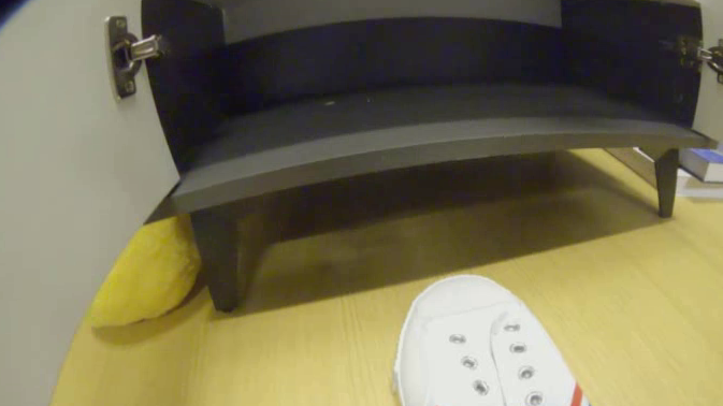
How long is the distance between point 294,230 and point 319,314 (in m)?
0.124

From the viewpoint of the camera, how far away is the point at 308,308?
0.762ft

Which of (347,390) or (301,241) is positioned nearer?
(347,390)

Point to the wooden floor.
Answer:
(697, 321)

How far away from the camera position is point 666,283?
18.4 cm

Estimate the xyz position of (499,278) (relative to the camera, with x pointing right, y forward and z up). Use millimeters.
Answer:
(99, 227, -61)

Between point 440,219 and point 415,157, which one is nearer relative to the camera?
point 415,157

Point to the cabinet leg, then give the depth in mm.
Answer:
(222, 257), 238 mm

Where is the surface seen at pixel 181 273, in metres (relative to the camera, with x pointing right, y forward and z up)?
(-0.146, 0.243, -0.056)

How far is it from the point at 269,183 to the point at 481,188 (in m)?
0.250

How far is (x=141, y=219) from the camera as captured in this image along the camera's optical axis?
142mm

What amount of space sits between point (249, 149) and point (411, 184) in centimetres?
21.1

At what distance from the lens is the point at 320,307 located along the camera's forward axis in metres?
0.231

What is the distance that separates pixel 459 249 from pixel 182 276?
0.227 metres

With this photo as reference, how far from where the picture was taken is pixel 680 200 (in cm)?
27.9

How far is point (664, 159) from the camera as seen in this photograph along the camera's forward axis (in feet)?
0.813

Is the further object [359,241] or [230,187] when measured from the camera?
[359,241]

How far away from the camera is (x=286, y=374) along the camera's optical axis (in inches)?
7.15

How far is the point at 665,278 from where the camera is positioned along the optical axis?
0.187 metres
